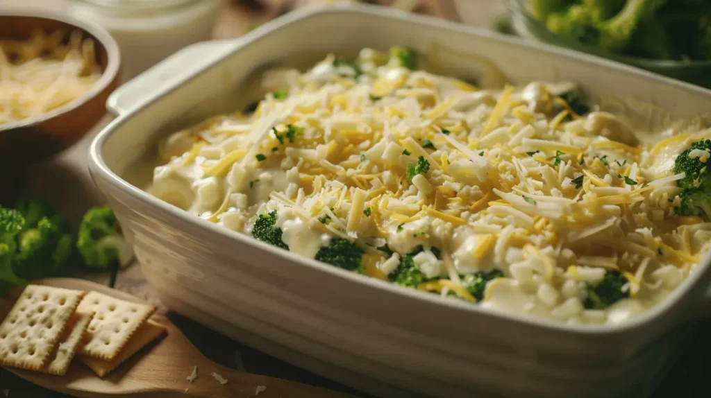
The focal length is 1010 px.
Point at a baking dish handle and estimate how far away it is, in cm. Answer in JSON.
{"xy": [166, 75], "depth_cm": 64.3}
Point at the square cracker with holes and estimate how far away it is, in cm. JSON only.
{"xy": [127, 350], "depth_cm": 55.0}
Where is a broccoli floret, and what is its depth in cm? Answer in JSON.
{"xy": [41, 241], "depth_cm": 59.9}
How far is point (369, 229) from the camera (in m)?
0.53
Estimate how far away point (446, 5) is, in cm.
83.3
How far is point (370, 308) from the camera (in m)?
0.48
